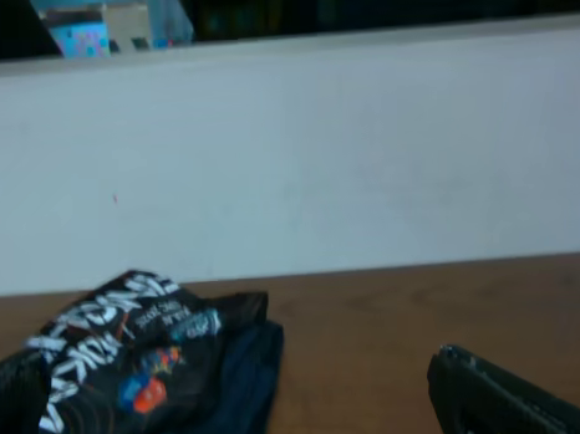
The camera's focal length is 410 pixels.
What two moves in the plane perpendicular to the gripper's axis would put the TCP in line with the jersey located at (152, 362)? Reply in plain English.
You'd move 0.082 m to the left and 0.207 m down.
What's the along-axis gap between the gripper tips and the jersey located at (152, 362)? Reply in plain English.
Close to 0.208 m.
